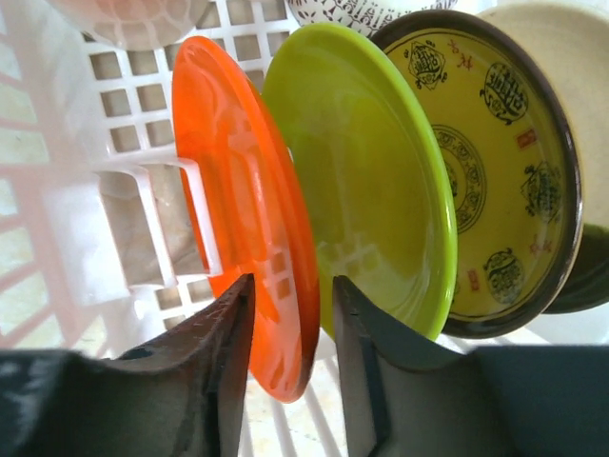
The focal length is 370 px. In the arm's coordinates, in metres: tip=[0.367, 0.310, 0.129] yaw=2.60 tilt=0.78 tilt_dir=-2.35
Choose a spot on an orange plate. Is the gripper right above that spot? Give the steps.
Orange plate: pixel (225, 128)
Spot straight below the gripper: (295, 282)
Error right in the picture ~ -0.026 m
Error up in the picture ~ 0.060 m
Picture right, in the arm's axes = (cos(yaw), sin(yaw)) = (cos(2.60), sin(2.60)) = (-0.857, 0.516)
Picture up, in the arm's axes = (-sin(yaw), cos(yaw)) = (-0.516, -0.857)
Move = error right * picture right + error up * picture up = -0.026 * (-0.857, 0.516) + 0.060 * (-0.516, -0.857) = (-0.009, -0.065) m
Target = tip + move = (0.367, 0.310) + (-0.009, -0.065) = (0.358, 0.245) m
Length of the move = sqrt((-0.009)**2 + (-0.065)**2) = 0.066 m
Lined up (within 0.02 m)? 0.066 >= 0.02, so no
